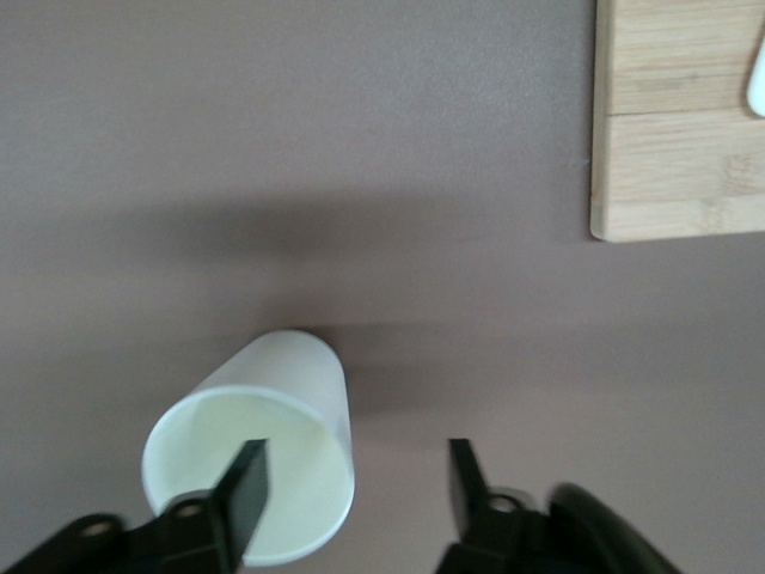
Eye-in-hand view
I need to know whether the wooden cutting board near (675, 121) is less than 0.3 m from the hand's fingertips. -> Yes.
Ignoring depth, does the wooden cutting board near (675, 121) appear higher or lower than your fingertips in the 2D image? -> Higher.
